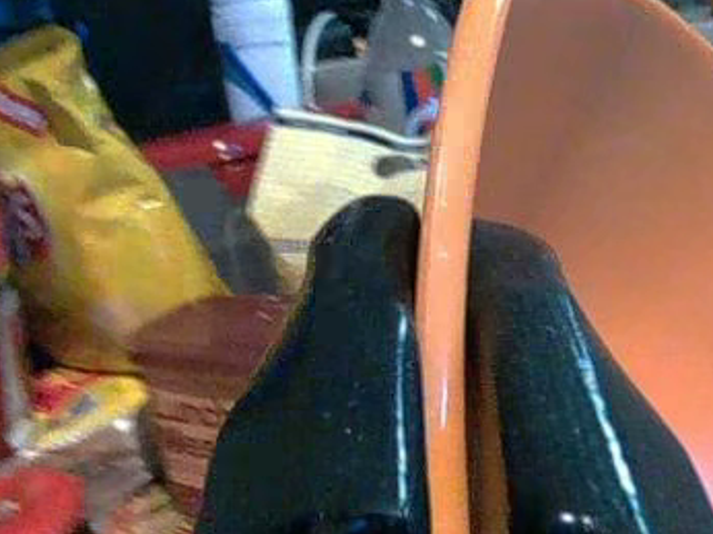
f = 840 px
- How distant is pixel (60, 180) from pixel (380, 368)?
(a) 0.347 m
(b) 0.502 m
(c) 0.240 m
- a
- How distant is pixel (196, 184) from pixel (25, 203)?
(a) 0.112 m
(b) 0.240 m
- a
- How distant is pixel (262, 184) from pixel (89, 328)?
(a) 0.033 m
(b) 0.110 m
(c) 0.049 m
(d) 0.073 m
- b
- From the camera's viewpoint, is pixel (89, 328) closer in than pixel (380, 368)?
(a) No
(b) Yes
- a
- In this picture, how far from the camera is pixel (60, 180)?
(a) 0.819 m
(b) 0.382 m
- b
